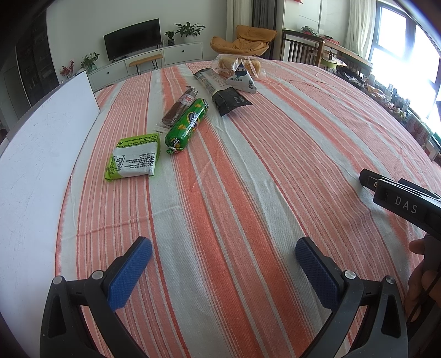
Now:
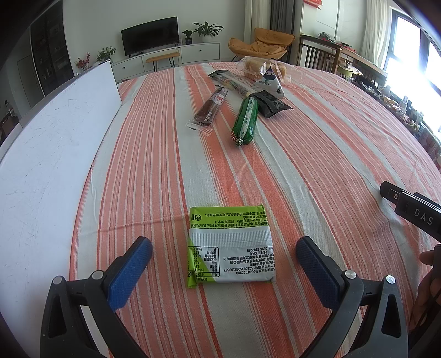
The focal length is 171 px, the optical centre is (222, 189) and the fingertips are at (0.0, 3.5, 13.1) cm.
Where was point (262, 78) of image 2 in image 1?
[234, 75]
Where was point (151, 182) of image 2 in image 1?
[121, 186]
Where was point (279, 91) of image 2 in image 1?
[251, 87]
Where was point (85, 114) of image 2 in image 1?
[63, 126]
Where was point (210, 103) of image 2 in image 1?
[178, 105]
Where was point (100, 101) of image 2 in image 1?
[77, 112]
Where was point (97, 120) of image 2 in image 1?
[75, 130]
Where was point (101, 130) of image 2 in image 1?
[80, 139]
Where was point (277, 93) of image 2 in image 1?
[250, 89]
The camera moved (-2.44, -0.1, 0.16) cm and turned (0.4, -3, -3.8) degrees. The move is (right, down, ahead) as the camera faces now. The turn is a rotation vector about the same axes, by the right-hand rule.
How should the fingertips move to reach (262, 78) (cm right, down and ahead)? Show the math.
In image 1: (234, 75)
Lens distortion: too large to triangulate
Depth ~ 24.5 cm
Right of the camera ~ 7.0 cm
Down from the camera ~ -19.2 cm
Offset = (right, down, depth) - fingertips = (7.0, -19.2, 24.5) - (0.0, 3.5, 13.1) = (7.0, -22.7, 11.4) cm
If I closed now, would that point be between the fingertips? no
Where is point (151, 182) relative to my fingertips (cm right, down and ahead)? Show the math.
In image 1: (121, 186)
Lens distortion: too large to triangulate
Depth ~ 14.7 cm
Right of the camera ~ -6.6 cm
Down from the camera ~ -0.6 cm
Offset = (right, down, depth) - fingertips = (-6.6, -0.6, 14.7) - (0.0, 3.5, 13.1) = (-6.6, -4.1, 1.6) cm
If I closed now, would that point be between the fingertips? no
